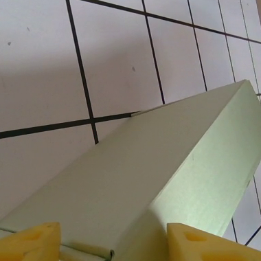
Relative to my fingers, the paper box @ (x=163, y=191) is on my right.
